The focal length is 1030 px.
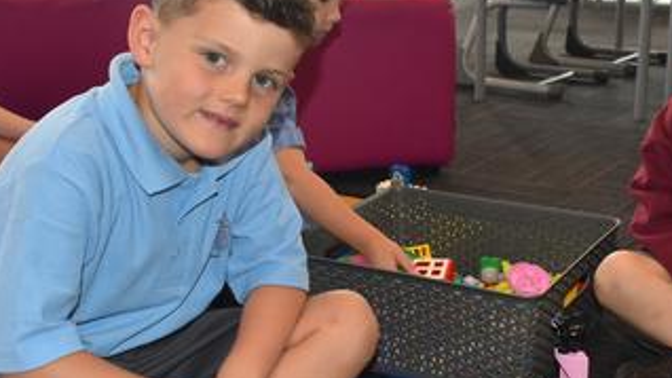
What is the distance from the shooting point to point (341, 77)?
2486 mm

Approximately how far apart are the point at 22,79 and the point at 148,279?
60.5 inches

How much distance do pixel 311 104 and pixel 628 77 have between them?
2.17 m

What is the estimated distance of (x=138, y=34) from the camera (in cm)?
116

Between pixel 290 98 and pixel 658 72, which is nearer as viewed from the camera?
pixel 290 98

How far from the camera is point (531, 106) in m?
3.63

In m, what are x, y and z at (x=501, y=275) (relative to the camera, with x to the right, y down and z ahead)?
(0.28, 0.15, 1.74)

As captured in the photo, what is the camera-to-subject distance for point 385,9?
249 cm

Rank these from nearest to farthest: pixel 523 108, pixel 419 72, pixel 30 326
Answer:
pixel 30 326, pixel 419 72, pixel 523 108

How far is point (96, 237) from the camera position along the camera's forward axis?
3.73 feet

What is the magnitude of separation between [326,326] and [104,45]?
145 centimetres

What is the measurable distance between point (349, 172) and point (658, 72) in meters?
2.12

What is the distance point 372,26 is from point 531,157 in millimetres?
703

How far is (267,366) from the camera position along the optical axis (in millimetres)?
1226

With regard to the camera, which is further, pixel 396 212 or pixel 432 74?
pixel 432 74

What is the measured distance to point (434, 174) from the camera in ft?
8.94

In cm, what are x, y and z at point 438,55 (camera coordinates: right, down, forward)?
(26, -33, 255)

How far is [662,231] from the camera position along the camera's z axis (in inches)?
60.1

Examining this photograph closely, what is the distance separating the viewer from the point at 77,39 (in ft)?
8.39

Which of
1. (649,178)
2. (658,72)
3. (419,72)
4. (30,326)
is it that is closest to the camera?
(30,326)

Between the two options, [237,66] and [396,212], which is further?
[396,212]

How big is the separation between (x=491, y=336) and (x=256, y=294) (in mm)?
348

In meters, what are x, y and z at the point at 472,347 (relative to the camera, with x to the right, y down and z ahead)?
(0.19, 0.22, 1.44)
